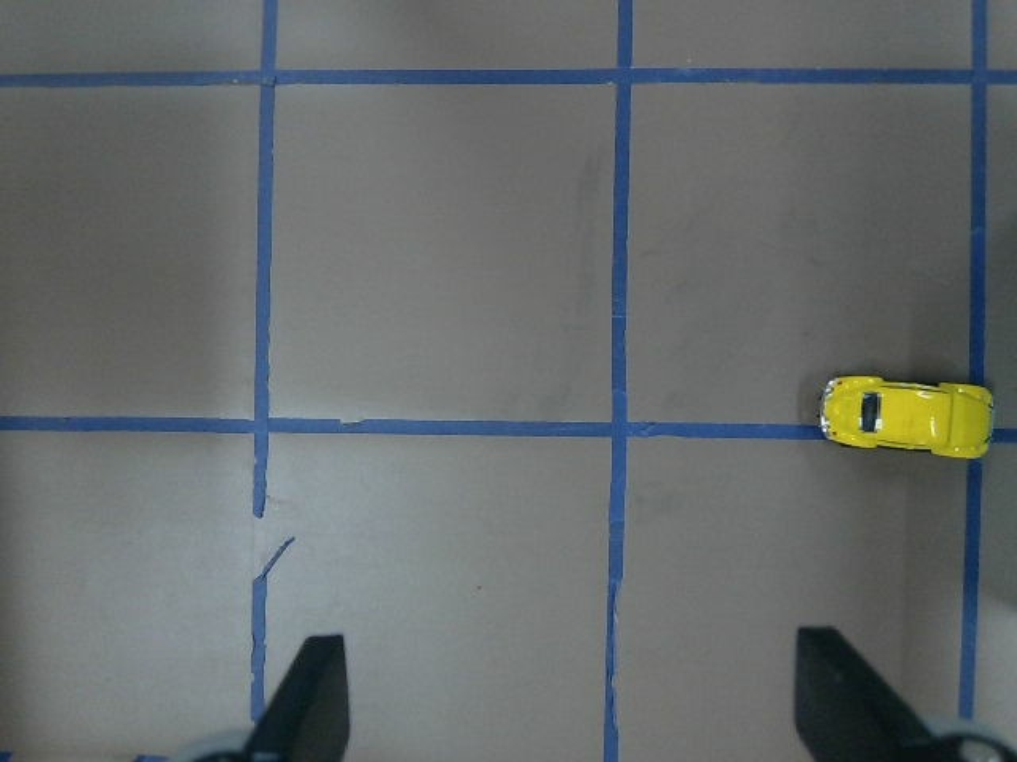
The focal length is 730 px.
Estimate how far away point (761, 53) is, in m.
0.495
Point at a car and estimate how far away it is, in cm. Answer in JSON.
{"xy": [866, 411], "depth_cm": 47.3}
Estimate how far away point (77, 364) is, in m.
0.514
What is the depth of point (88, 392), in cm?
51.4
